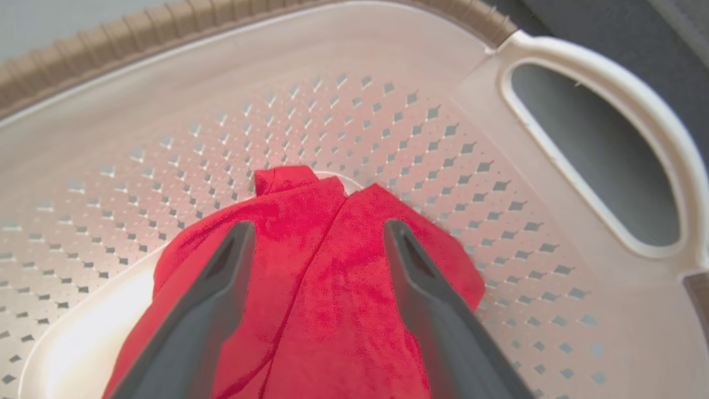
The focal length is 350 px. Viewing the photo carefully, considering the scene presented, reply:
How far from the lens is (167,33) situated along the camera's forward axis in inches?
4.18

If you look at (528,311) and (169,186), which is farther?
(528,311)

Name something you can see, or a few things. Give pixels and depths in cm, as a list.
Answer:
- basket (91, 174): 13.0 cm
- clothing (331, 330): 18.6 cm

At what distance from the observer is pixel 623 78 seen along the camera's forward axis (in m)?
0.118

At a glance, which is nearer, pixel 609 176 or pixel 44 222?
pixel 44 222

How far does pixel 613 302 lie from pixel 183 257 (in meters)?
0.218

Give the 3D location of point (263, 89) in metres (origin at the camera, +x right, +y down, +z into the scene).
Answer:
(-0.042, -0.050, 0.156)

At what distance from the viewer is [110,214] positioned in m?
0.158

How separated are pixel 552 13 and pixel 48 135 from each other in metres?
0.382

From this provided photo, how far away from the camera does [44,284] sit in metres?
0.157

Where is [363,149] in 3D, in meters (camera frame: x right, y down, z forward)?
(0.006, -0.031, 0.219)

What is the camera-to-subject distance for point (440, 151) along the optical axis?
189 millimetres

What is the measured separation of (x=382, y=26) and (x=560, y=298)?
15.4 centimetres

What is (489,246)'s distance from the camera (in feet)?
0.654

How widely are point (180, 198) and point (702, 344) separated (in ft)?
0.779

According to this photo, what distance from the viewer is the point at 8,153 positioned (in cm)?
9.8

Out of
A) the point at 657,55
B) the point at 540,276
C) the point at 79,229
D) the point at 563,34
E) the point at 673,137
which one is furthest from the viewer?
the point at 563,34

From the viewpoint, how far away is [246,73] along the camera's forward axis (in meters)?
0.142
